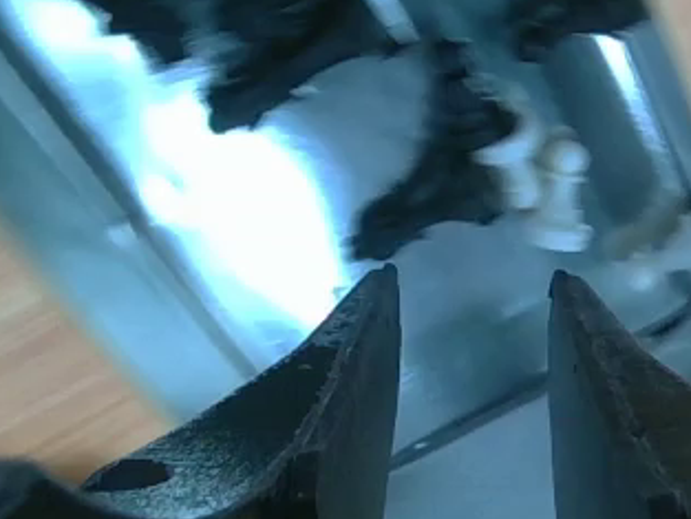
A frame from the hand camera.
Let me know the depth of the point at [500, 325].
23.7 cm.
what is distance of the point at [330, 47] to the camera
19.8 cm.
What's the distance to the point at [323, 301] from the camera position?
23.1 cm.
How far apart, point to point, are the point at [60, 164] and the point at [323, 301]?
6.6 cm.
